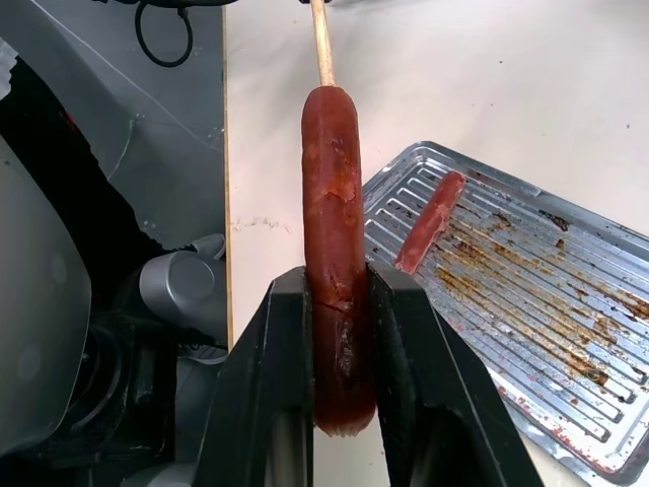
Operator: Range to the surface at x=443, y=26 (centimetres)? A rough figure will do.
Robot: That's 39 centimetres.
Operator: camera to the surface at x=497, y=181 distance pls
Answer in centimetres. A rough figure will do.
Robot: About 27 centimetres from the camera.
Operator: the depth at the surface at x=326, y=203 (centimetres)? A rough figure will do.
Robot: I'd say 9 centimetres.
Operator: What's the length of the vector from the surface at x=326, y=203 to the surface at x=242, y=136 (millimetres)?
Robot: Best guess: 296 millimetres.
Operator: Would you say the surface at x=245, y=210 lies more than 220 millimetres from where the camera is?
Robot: yes
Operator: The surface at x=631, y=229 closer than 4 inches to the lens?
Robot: no
